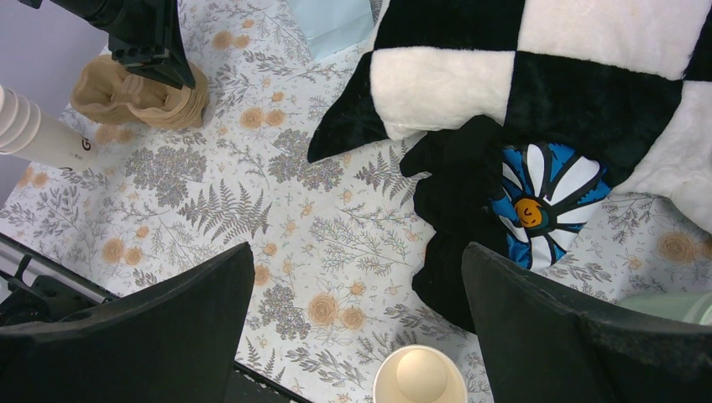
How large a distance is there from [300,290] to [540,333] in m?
0.442

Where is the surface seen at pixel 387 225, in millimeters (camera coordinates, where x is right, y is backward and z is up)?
(39, -503, -27)

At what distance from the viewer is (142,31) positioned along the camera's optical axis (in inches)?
17.20

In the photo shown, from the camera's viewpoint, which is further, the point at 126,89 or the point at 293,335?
the point at 126,89

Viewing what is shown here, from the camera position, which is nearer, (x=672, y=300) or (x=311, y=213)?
(x=672, y=300)

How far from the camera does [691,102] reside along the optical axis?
0.318 meters

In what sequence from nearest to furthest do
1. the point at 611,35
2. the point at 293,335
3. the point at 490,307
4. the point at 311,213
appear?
the point at 490,307
the point at 611,35
the point at 293,335
the point at 311,213

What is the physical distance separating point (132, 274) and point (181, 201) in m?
0.131

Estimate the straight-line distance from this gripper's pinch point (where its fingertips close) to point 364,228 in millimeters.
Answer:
359

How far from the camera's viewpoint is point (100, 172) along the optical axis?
0.618 meters

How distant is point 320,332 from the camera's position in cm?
48.0

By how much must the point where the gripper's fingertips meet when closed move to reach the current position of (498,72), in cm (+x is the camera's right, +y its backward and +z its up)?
(14.0, -21.4, 15.2)

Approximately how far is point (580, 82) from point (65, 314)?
693 mm

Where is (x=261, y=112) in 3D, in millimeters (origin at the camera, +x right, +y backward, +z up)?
(-160, -592, 152)

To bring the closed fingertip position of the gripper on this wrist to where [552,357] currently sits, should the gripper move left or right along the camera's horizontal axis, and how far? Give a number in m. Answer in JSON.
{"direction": "right", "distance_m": 0.043}

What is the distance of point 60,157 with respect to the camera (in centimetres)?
57.3

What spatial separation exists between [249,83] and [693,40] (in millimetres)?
564

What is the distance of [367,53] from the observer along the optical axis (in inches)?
16.44

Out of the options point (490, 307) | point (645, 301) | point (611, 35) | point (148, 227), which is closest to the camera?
point (490, 307)

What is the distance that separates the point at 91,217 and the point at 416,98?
1.829 ft

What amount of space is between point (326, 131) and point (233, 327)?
0.396 m

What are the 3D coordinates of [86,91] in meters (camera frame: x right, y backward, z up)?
(-0.440, -0.578, 0.183)

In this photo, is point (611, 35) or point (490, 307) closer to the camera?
point (490, 307)

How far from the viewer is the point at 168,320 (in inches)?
3.28

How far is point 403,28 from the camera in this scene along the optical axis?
1.282 feet

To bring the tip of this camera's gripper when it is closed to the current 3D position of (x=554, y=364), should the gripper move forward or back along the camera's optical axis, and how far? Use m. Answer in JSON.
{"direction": "back", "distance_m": 0.070}

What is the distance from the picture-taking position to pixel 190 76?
1.709 feet
